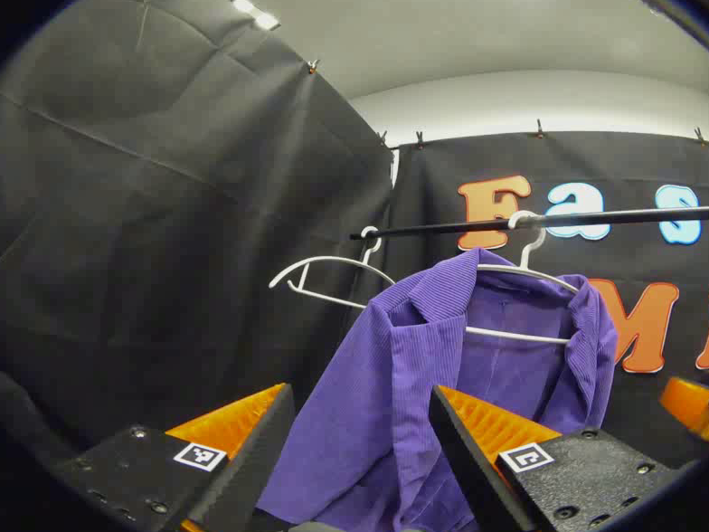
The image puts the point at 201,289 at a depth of 0.56 m.
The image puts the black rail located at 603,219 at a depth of 0.26 m.
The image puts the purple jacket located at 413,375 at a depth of 0.28 m.
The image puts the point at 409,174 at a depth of 1.20 m.
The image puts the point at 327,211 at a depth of 0.90 m.
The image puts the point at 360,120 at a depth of 1.06 m.
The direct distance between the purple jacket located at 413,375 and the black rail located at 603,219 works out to 0.32 m.
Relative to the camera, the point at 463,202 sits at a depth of 0.98 m.
